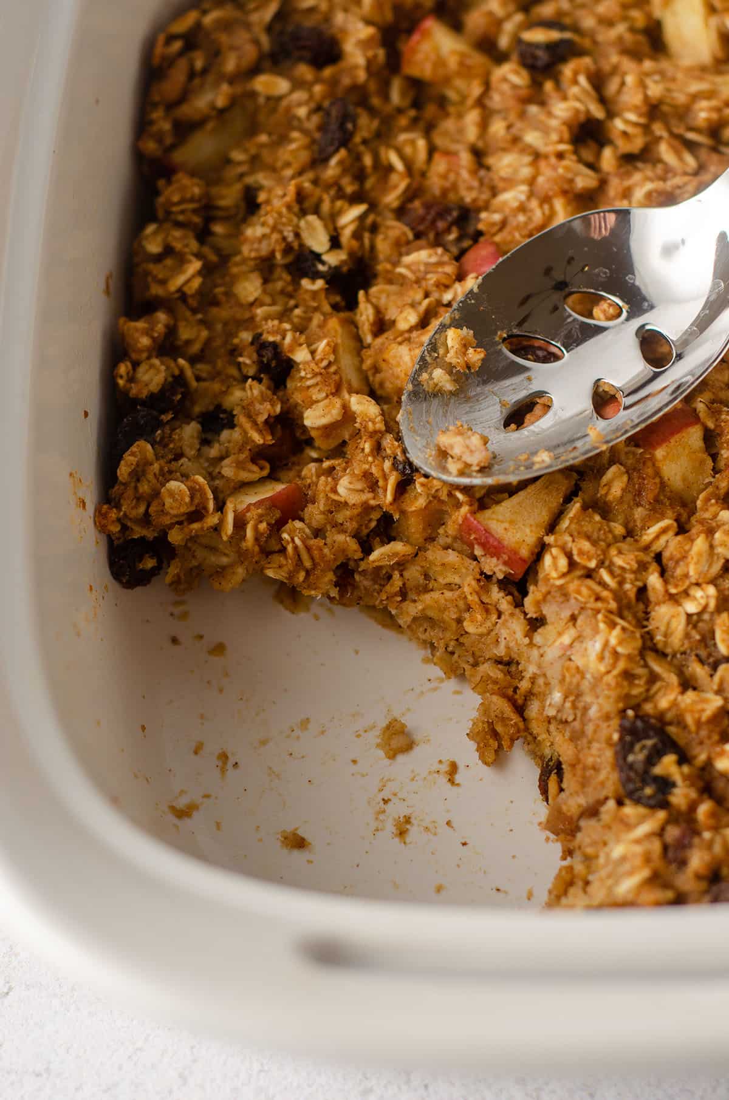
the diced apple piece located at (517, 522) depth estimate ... 27.6 centimeters.
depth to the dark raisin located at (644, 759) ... 25.0 centimeters.
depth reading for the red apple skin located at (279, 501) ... 28.7 centimeters.
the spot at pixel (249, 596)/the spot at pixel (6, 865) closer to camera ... The spot at pixel (6, 865).
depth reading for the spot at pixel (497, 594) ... 28.1 centimeters.
